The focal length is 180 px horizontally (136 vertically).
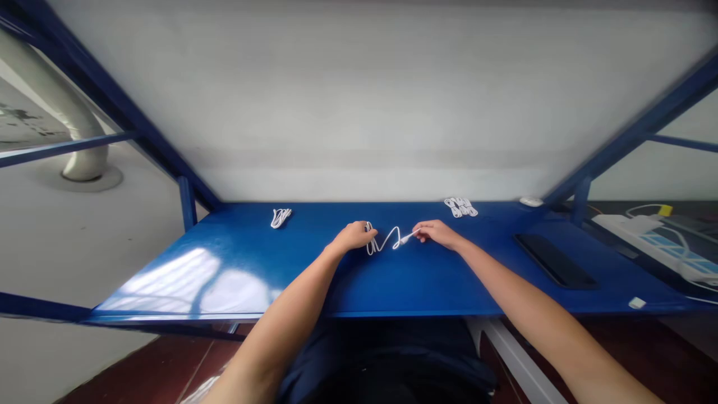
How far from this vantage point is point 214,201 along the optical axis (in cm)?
59.2

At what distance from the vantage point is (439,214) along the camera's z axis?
558mm

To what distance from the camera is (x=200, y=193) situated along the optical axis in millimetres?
554

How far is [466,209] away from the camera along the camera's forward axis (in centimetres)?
57.4

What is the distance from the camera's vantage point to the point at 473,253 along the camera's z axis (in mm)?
367

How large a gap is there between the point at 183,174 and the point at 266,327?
22.53 inches

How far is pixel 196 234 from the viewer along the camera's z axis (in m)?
0.49

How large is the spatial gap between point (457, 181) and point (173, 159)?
835 mm

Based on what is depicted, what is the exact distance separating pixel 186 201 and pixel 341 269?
0.54m

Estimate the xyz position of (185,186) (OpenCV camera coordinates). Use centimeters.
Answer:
(-52.8, -6.2, 53.1)

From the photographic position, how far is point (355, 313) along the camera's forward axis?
14.47 inches

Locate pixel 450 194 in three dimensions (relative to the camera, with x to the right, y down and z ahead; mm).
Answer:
(296, -34, 622)

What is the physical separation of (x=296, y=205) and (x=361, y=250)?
302 mm

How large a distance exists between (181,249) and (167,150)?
34.6 centimetres

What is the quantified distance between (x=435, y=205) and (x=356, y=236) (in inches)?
13.67

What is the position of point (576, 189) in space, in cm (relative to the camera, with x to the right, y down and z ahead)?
(67.8, -5.3, 58.0)

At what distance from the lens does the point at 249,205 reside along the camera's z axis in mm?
592

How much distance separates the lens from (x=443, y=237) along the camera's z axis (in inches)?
15.28
